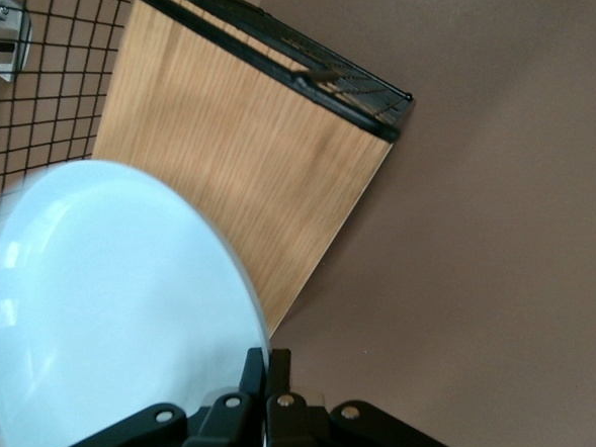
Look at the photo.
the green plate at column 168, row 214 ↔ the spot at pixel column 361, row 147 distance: Can't see any green plate.
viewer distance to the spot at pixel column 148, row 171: 23 centimetres.
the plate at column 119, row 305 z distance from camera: 19 centimetres.
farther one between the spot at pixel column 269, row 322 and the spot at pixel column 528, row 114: The spot at pixel column 528, row 114.
